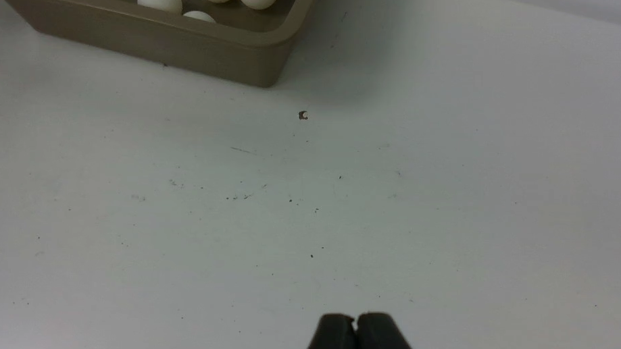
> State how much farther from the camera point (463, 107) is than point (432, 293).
95 mm
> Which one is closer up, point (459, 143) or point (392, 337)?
Point (392, 337)
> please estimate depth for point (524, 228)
484 mm
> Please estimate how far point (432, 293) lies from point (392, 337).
368 mm
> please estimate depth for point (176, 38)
514 mm
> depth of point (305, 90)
566 mm
